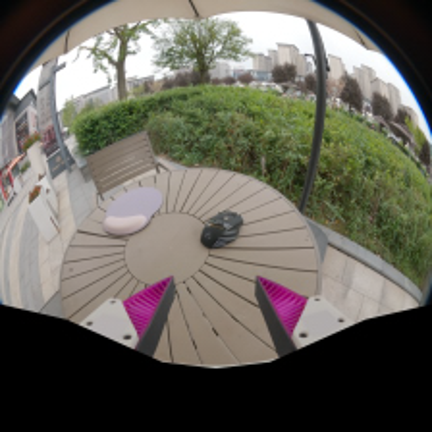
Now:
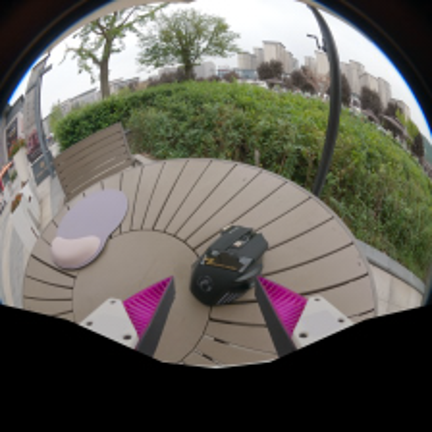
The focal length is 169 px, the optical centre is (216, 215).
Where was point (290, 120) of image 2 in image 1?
[293, 130]
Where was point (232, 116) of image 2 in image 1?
[242, 125]
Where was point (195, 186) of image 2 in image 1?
[207, 187]
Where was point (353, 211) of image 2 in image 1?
[348, 214]
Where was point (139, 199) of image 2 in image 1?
[171, 194]
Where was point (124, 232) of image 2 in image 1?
[162, 213]
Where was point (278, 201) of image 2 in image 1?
[258, 199]
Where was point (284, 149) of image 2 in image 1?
[286, 157]
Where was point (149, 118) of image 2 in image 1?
[166, 122]
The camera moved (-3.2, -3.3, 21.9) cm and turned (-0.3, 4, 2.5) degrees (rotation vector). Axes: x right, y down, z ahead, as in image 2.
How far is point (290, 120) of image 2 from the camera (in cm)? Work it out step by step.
In image 1: (293, 130)
Lens distortion: too large to triangulate
Depth: about 122.6 cm
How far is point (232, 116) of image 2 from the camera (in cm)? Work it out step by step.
In image 1: (242, 125)
Lens distortion: too large to triangulate
Depth: about 158.9 cm
